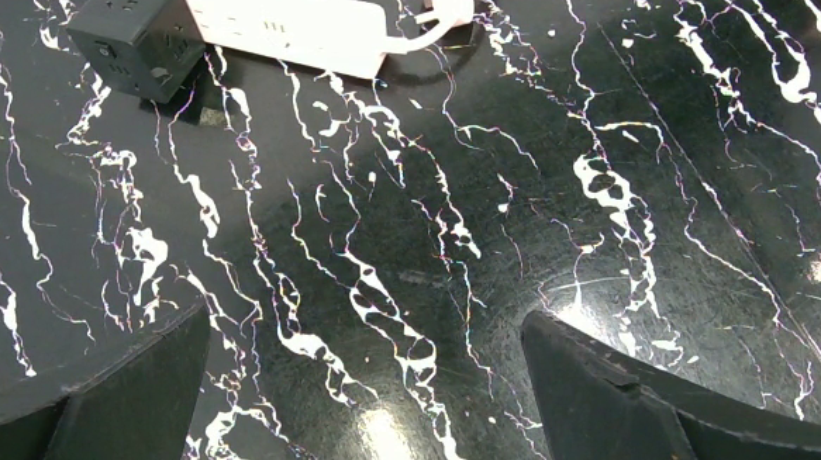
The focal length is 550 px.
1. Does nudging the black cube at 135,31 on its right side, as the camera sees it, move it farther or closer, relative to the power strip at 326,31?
farther
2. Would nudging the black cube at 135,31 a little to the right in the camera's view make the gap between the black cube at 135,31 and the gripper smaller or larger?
smaller
